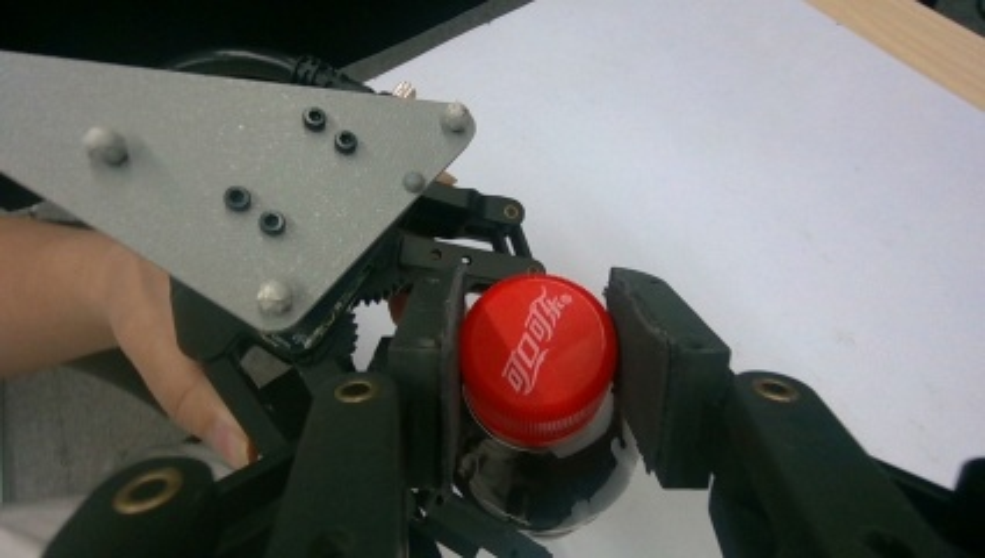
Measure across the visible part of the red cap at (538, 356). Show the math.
True size ≈ 3.1 cm
Edges: (538, 273), (538, 452)
Size in the image = 452 − 273 = 179 px
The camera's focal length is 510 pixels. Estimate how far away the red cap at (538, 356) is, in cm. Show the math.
Depth = focal length × true size ÷ size in the image = 510 × 3.1 ÷ 179 = 8.8 cm
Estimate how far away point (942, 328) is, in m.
0.306
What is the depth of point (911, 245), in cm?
33.3
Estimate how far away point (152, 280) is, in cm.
17.1
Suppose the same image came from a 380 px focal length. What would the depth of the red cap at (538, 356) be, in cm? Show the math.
Depth = focal length × true size ÷ size in the image = 380 × 3.1 ÷ 179 = 6.6 cm
